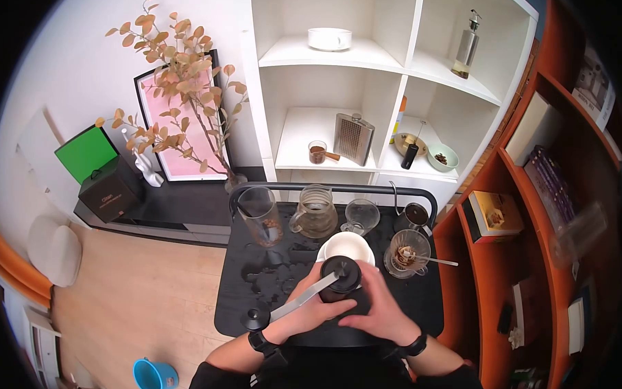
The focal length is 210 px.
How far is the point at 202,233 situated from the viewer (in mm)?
1162

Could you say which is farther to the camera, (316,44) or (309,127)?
(309,127)

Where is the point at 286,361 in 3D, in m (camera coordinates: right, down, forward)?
(-0.039, 0.255, 0.246)

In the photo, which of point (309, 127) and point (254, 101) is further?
point (309, 127)

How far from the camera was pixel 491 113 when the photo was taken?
455 millimetres

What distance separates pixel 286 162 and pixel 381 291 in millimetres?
533

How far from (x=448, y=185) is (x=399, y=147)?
0.262m

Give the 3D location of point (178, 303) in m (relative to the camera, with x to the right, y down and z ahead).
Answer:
(-0.903, 0.719, 1.070)

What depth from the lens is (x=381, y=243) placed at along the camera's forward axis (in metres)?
0.543

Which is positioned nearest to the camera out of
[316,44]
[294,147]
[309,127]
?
[316,44]

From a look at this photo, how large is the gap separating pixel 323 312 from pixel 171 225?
1239 mm

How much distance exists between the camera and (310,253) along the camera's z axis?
1.734 ft

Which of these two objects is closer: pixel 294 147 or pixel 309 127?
pixel 294 147

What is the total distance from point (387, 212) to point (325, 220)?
0.193m

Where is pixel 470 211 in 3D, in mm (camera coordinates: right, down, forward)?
(627, 55, 655)

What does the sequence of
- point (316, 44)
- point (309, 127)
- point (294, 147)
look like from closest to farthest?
point (316, 44)
point (294, 147)
point (309, 127)

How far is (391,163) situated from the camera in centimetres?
69.8

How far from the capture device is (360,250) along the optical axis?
45.0cm

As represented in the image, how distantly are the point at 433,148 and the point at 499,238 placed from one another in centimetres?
46.7

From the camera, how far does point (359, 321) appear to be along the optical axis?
0.258 meters

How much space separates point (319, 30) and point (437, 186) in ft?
2.200

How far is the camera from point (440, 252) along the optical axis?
0.883 meters

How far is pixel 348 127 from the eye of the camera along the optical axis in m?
0.612
